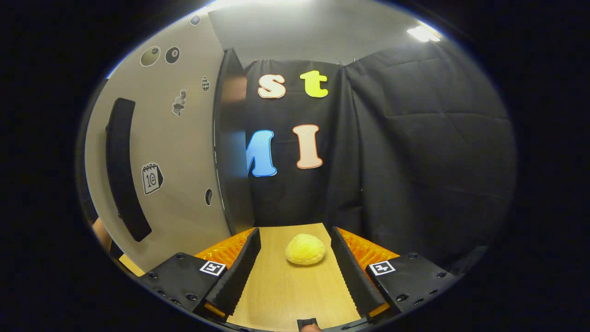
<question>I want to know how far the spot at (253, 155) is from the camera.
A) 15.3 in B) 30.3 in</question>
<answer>B</answer>
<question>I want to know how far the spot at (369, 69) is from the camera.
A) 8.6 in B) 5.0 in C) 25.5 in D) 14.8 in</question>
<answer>C</answer>
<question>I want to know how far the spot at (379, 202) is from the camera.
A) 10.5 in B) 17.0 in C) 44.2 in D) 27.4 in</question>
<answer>D</answer>
